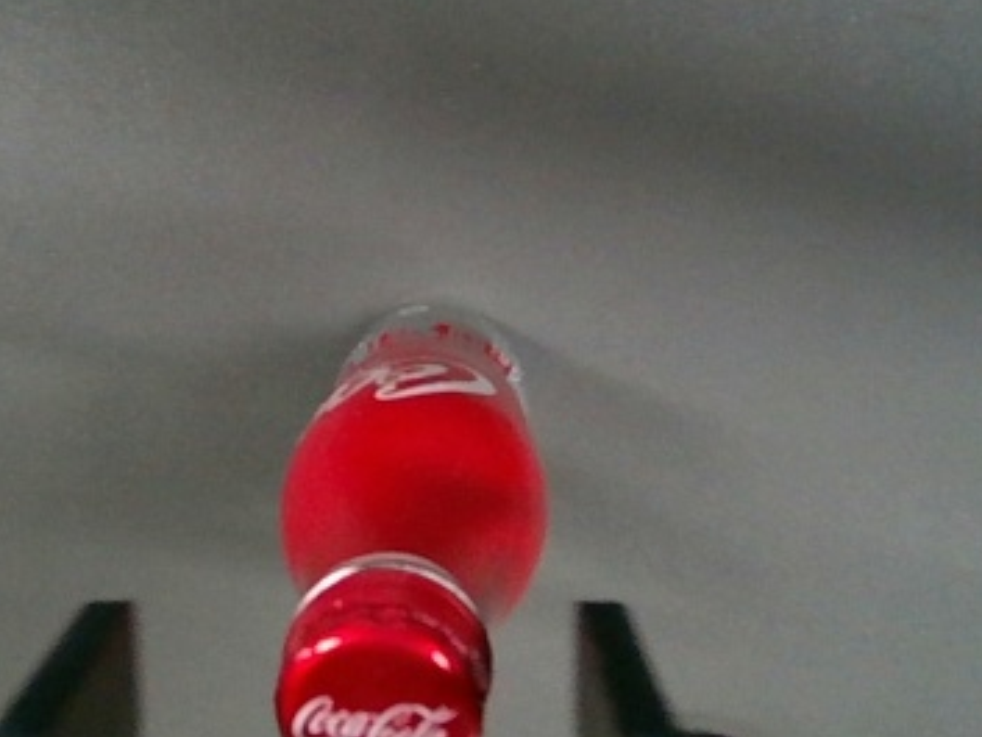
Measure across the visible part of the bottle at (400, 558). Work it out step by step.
Physical size ~ 4.4 cm
Endpoints: (289, 555), (536, 563)
Apparent size = sqrt((536 - 289)**2 + (563 - 555)**2) = 247 px
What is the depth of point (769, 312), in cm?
30.6
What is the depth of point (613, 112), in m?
0.301
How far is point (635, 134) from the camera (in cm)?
30.1
